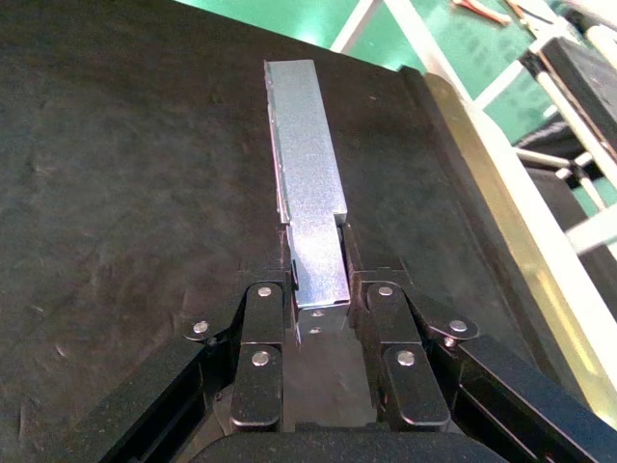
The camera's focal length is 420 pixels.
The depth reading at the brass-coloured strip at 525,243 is 33.6 cm.
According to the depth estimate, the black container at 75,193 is 17.9 cm from the camera.
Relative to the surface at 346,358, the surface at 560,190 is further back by 123.0 cm.
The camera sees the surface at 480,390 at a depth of 9.6 cm.
